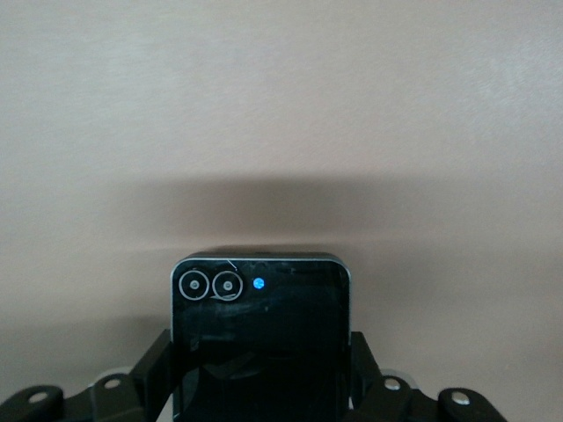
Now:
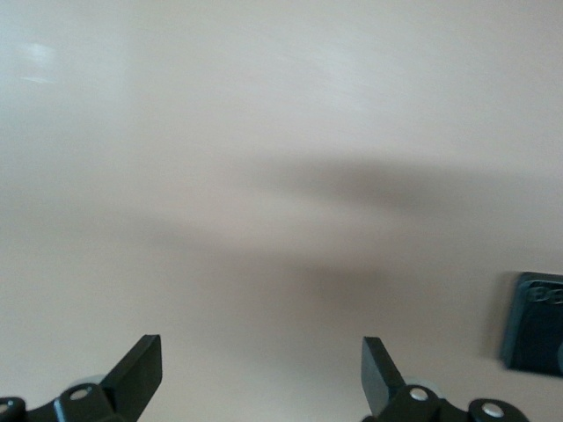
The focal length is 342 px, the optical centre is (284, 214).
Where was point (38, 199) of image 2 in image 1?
out of view
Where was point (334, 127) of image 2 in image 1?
out of view
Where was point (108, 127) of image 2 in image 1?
out of view
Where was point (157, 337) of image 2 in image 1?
on the gripper
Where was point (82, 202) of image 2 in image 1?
out of view
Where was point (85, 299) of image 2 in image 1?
out of view
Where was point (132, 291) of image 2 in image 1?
out of view
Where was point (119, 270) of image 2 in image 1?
out of view
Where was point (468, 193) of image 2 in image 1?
out of view
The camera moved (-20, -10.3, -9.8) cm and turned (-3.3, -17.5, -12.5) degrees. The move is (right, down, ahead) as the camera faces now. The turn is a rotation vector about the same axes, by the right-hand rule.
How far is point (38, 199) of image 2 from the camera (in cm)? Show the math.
Match in image 1: out of view, so can't triangulate
Depth by eye ≈ 34.9 cm
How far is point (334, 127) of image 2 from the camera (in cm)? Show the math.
Match in image 1: out of view, so can't triangulate
Depth by eye ≈ 26.9 cm
